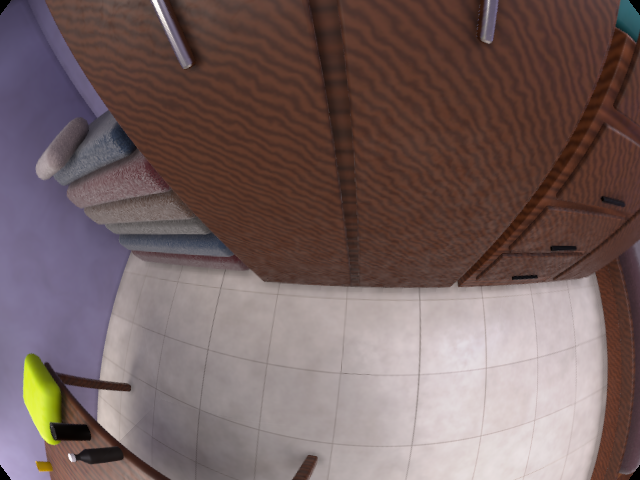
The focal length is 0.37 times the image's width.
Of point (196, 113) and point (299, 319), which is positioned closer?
point (196, 113)

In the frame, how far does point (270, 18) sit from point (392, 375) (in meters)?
1.41

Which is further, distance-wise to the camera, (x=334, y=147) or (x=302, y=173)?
(x=302, y=173)

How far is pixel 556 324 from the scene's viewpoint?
92.9 centimetres

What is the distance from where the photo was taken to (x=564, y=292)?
1003mm

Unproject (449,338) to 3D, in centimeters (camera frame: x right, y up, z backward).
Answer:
(72.0, -54.7, -109.5)

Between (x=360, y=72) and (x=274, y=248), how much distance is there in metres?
0.73

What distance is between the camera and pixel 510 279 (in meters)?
1.06

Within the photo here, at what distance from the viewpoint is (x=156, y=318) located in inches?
56.01

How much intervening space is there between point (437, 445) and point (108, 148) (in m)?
2.08

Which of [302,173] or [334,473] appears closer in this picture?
[302,173]

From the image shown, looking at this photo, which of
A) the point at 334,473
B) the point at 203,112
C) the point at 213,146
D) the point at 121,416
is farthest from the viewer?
the point at 121,416

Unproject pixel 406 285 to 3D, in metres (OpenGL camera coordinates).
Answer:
(0.457, -0.241, -1.174)

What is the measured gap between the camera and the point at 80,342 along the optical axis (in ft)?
3.60

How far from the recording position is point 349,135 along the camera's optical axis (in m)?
0.46

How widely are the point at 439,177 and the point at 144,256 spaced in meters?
2.00

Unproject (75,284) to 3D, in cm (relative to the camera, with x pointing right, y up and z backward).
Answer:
(-199.2, -36.3, -115.0)

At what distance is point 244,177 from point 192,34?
374mm

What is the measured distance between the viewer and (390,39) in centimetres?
25.0

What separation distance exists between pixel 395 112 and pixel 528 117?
285 mm

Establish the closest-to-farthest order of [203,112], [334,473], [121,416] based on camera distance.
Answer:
[203,112] → [334,473] → [121,416]

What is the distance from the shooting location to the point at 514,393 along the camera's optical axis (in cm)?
82.6

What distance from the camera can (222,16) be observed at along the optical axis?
0.22 meters
